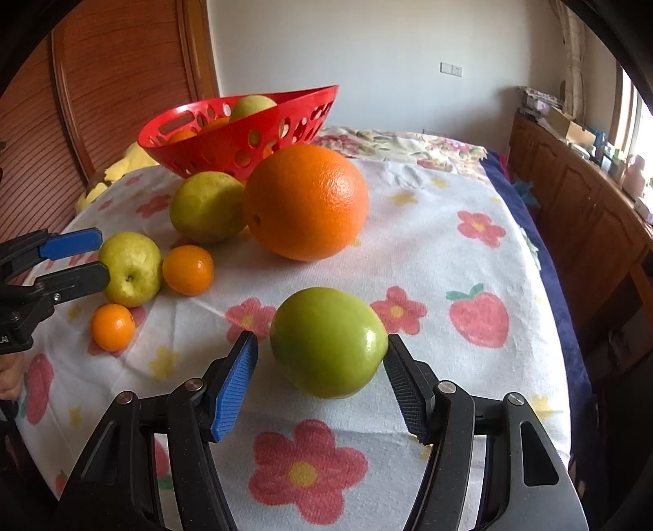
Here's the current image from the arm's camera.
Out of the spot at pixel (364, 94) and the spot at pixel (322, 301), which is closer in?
The spot at pixel (322, 301)

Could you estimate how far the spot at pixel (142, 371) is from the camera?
125 millimetres

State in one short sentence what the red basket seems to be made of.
The red basket seems to be made of plastic.

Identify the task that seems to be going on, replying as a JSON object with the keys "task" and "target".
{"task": "picking up fruit with a gripper", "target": "green apple"}

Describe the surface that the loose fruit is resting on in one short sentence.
The fruit is resting on a white cloth printed with flowers and strawberries.

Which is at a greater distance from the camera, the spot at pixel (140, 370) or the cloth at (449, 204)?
The cloth at (449, 204)

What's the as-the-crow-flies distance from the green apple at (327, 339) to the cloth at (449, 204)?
212 millimetres

